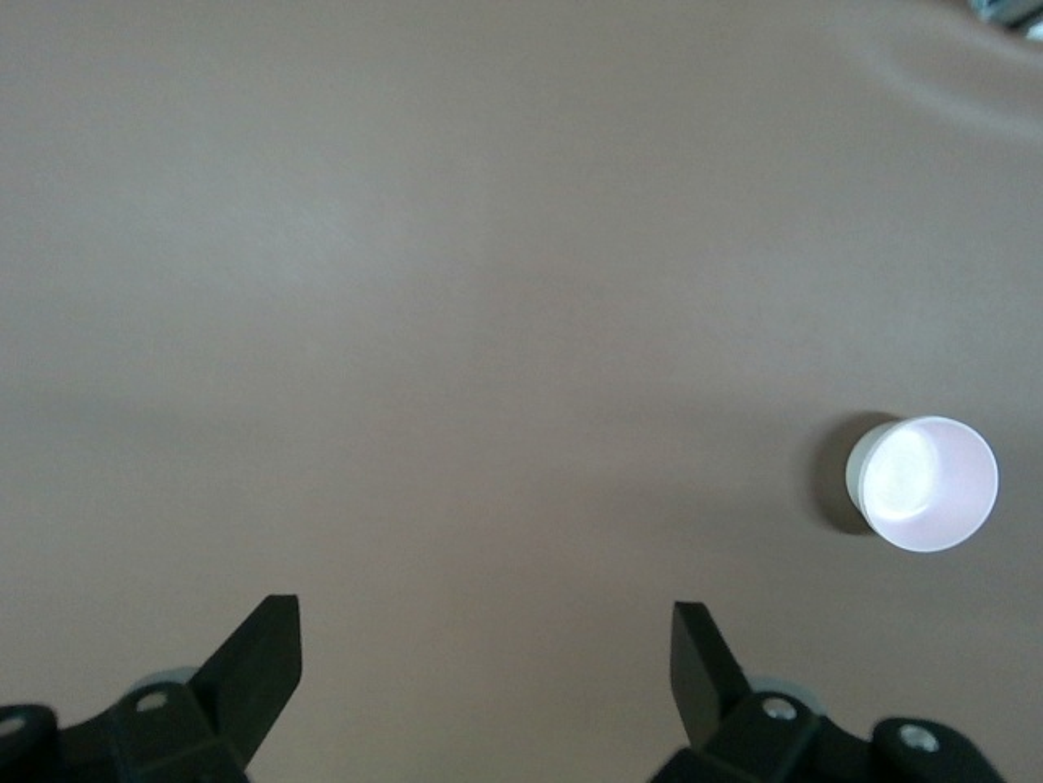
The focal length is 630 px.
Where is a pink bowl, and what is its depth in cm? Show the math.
Pixel: (924, 483)
Opposite edges: (923, 418), (923, 552)
Size in pixels = 552 - 418 = 134 px
True size: about 11.8 cm
Depth = focal length * true size / size in pixels = 630 * 11.8 / 134 = 55.5 cm
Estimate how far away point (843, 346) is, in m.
0.58
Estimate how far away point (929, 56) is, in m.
0.55
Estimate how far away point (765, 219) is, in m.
0.57
